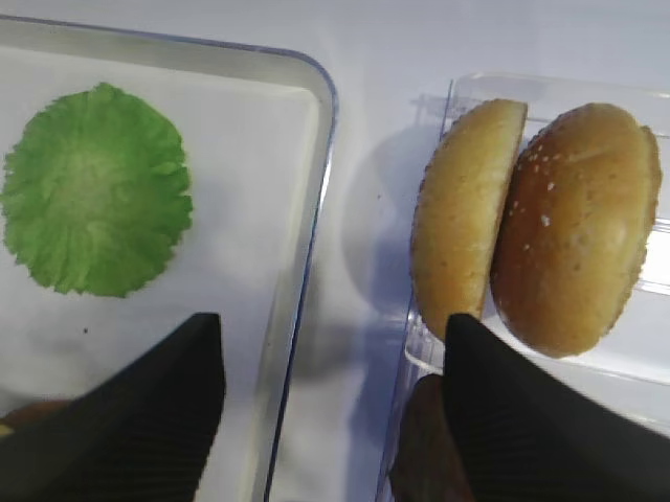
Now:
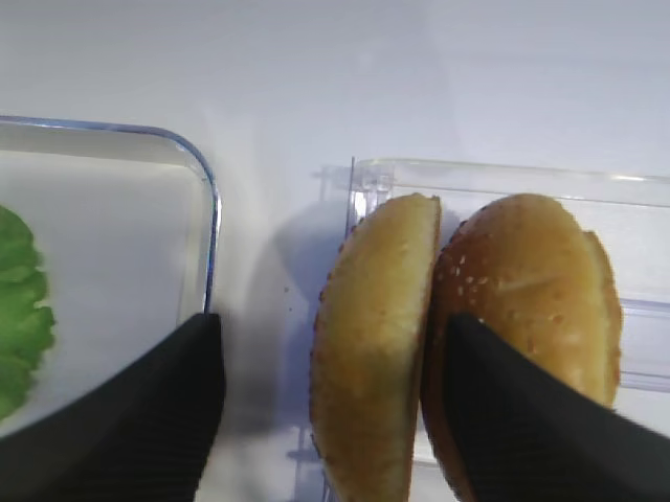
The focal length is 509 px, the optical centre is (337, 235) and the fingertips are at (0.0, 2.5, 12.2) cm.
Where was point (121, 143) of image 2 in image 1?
[263, 65]
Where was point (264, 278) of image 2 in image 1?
[360, 187]
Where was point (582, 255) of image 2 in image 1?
[636, 136]
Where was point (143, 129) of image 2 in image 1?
[284, 51]
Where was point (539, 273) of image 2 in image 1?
[601, 147]
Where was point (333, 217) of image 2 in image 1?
[424, 137]
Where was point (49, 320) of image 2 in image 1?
[189, 206]
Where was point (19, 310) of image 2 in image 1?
[166, 196]
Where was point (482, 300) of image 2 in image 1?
[554, 170]
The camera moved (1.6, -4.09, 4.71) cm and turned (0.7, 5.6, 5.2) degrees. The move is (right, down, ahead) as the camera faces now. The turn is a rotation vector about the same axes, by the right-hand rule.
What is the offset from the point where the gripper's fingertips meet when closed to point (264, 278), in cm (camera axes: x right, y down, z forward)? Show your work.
In image 1: (360, 187)
Lens distortion: small
Without the rotation = (360, 187) rotated by (-0.7, -5.6, -5.2) degrees = (306, 194)
Disparity in y = 194 - 278 = -84 px
Pixels from centre = 194 - 235 = -41 px
Depth = (focal length · move down - pixels from centre · move ahead) / disparity = (509 · (-4.09) - (-41) · 4.71) / (-84) = (-2081.81 - (-193.11)) / (-84) = -1888.7 / (-84) = 22.5 cm
Right of the camera = (x - centre x) · depth / focal length = (264 - 337) · 22.5 / 509 = -3.2 cm
Down from the camera = (y - centre y) · depth / focal length = (278 - 235) · 22.5 / 509 = 1.9 cm
From the fingertips = (right, down, depth) - fingertips = (-3.2, 1.9, 22.5) - (0.0, 2.5, 12.2) = (-3.2, -0.6, 10.3) cm
Between the fingers? no
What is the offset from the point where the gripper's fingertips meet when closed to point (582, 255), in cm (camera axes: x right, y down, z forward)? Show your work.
In image 1: (636, 136)
Lens distortion: small
Without the rotation = (636, 136) rotated by (-0.7, -5.6, -5.2) degrees = (563, 124)
Disparity in y = 124 - 255 = -131 px
Pixels from centre = 124 - 235 = -111 px
Depth = (focal length · move down - pixels from centre · move ahead) / disparity = (509 · (-4.09) - (-111) · 4.71) / (-131) = (-2081.81 - (-522.81)) / (-131) = -1559 / (-131) = 11.9 cm
Right of the camera = (x - centre x) · depth / focal length = (582 - 337) · 11.9 / 509 = 5.7 cm
Down from the camera = (y - centre y) · depth / focal length = (255 - 235) · 11.9 / 509 = 0.5 cm
From the fingertips = (right, down, depth) - fingertips = (5.7, 0.5, 11.9) - (0.0, 2.5, 12.2) = (5.7, -2.0, -0.3) cm
Between the fingers? no
